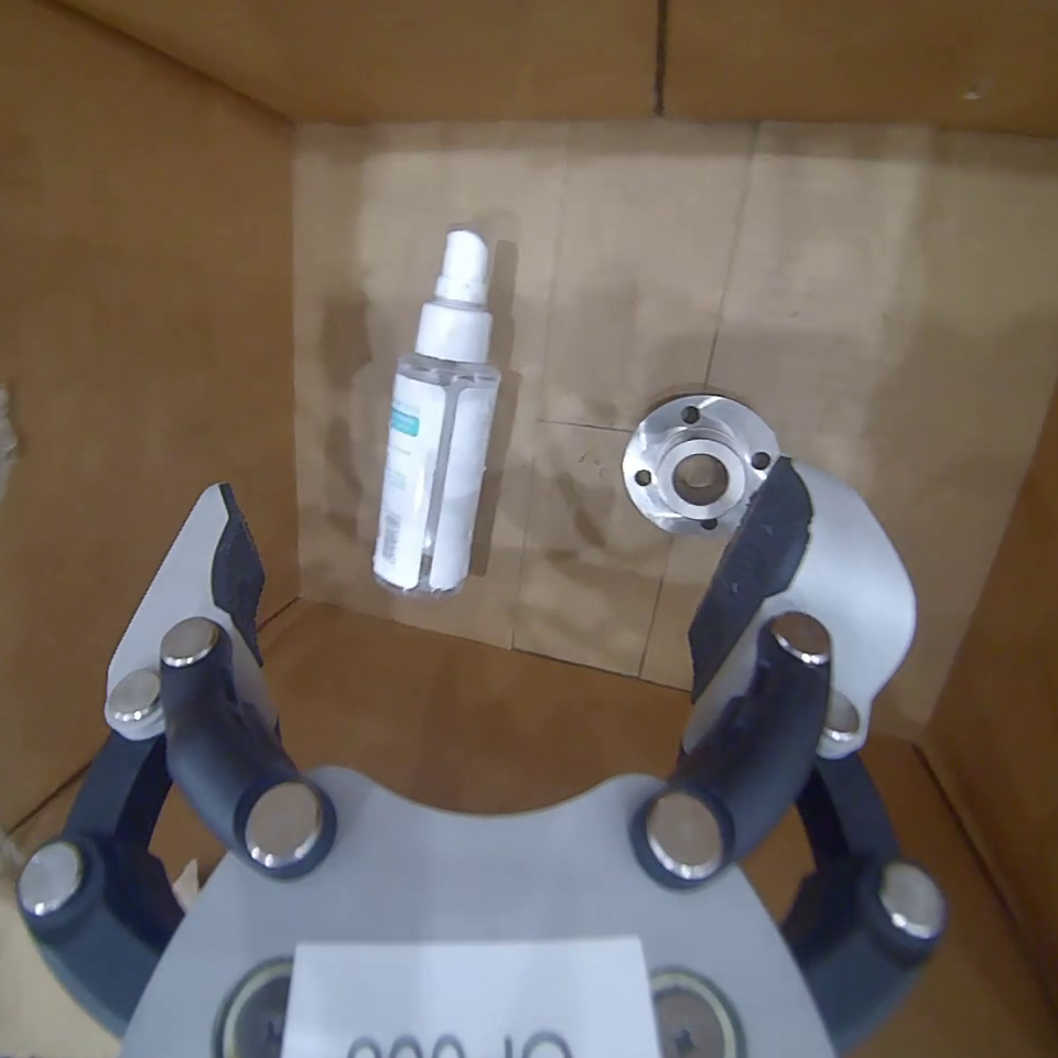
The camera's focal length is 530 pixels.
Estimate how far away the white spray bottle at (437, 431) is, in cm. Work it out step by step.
Actual size ≈ 13.1 cm
Opposite edges: (411, 593), (471, 231)
Size in the image = √((471 - 411)² + (593 - 231)²) = 367 px
Depth = focal length · actual size / size in the image = 530 · 13.1 / 367 = 18.9 cm
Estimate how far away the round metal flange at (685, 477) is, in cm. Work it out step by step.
Actual size ≈ 5.4 cm
Opposite edges: (657, 524), (733, 400)
Size in the image = √((733 - 657)² + (524 - 400)²) = 145 px
Depth = focal length · actual size / size in the image = 530 · 5.4 / 145 = 19.7 cm
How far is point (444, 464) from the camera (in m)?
0.188
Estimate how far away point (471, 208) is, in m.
0.198
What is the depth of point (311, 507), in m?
0.255
